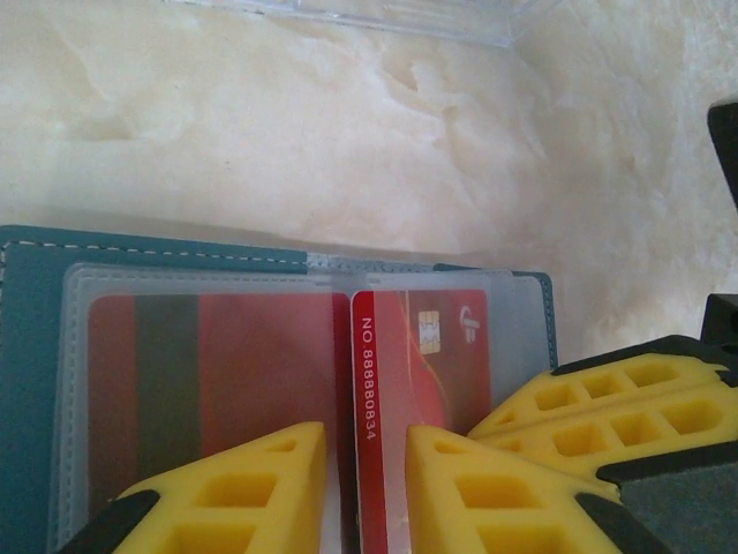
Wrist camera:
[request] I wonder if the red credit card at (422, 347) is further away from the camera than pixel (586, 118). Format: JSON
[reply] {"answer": false}
